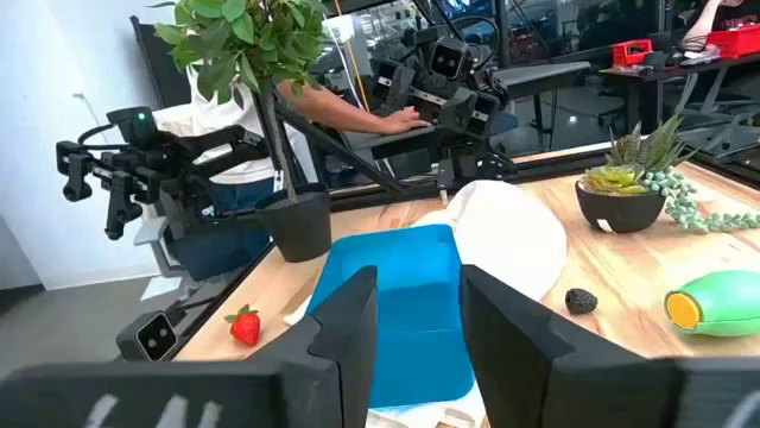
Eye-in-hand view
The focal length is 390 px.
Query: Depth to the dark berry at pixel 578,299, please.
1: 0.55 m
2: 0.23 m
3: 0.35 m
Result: 3
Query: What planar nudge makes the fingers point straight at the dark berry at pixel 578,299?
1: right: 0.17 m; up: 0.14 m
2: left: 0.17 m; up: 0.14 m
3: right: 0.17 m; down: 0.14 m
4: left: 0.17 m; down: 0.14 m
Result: 3
